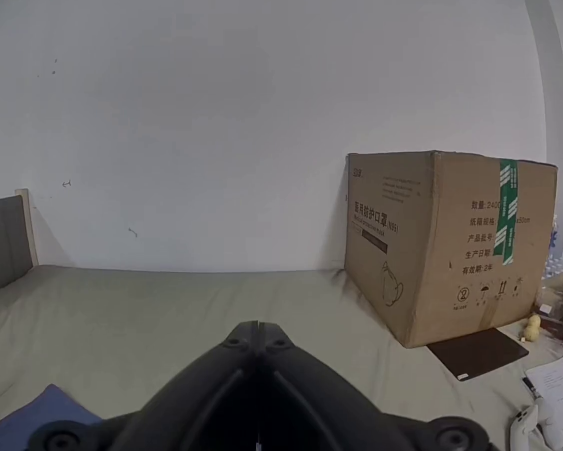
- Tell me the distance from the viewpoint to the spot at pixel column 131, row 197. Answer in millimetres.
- around 1094 millimetres
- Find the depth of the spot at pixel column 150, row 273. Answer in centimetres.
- around 112.0 centimetres
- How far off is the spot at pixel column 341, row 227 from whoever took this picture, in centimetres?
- around 122.8 centimetres
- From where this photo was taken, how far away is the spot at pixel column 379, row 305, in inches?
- around 33.8 inches
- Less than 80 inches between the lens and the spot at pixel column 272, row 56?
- yes
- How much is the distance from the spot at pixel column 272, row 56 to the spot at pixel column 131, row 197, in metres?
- around 0.842 metres
